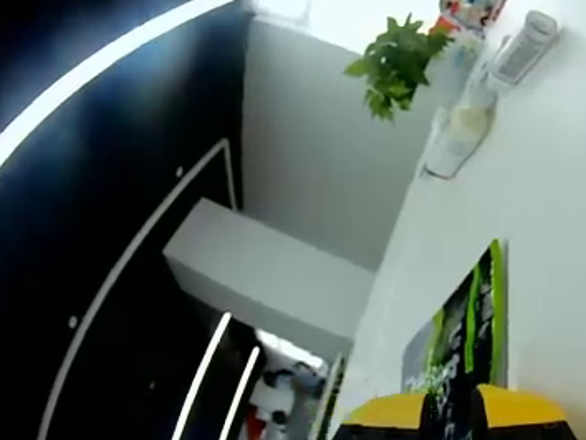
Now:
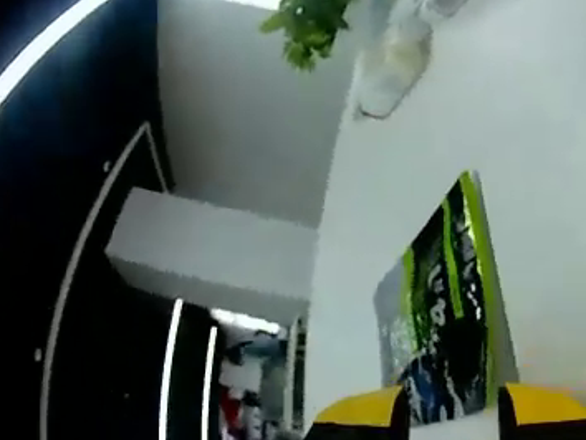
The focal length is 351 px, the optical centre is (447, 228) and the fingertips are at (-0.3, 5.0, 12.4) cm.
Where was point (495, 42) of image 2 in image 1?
[549, 115]
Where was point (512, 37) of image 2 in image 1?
[562, 109]
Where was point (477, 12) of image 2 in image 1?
[536, 83]
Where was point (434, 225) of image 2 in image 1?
[464, 288]
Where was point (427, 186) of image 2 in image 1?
[466, 249]
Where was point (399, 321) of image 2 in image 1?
[421, 375]
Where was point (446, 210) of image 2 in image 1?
[475, 274]
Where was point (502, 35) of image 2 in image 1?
[556, 109]
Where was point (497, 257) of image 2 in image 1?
[509, 319]
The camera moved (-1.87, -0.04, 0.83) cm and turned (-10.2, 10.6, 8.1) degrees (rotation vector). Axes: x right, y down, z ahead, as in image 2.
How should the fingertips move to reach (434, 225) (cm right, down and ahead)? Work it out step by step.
Match in image 1: (464, 288)
Lens distortion: small
Without the rotation = (464, 288) rotated by (10.2, -10.6, -8.1) degrees = (403, 227)
Shift in x = 403 − 434 = -31 px
Pixels from centre = 403 − 447 = -44 px
Depth = (focal length × move right − pixels from centre × move ahead) ÷ shift = (351 × (-1.87) − (-44) × 0.83) ÷ (-31) = (-656.37 − (-36.52)) ÷ (-31) = -619.85 ÷ (-31) = 20.0 cm
Right of the camera = (x − centre x) × depth ÷ focal length = (434 − 447) × 20.0 ÷ 351 = -0.7 cm
Down from the camera = (y − centre y) × depth ÷ focal length = (225 − 228) × 20.0 ÷ 351 = -0.2 cm
Offset = (right, down, depth) − fingertips = (-0.7, -0.2, 20.0) − (-0.3, 5.0, 12.4) = (-0.4, -5.2, 7.6) cm
Would the fingertips close on that exact spot? no
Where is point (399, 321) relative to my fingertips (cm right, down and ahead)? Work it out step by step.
Match in image 1: (421, 375)
Lens distortion: small
Without the rotation = (421, 375) rotated by (10.2, -10.6, -8.1) degrees = (374, 315)
Shift in x = 374 − 399 = -25 px
Pixels from centre = 374 − 447 = -73 px
Depth = (focal length × move right − pixels from centre × move ahead) ÷ shift = (351 × (-1.87) − (-73) × 0.83) ÷ (-25) = (-656.37 − (-60.59)) ÷ (-25) = -595.78 ÷ (-25) = 23.8 cm
Right of the camera ≈ -3.4 cm
Down from the camera ≈ 6.5 cm
Offset = (right, down, depth) − fingertips = (-3.4, 6.5, 23.8) − (-0.3, 5.0, 12.4) = (-3.1, 1.5, 11.4) cm
Would the fingertips close on that exact spot? no
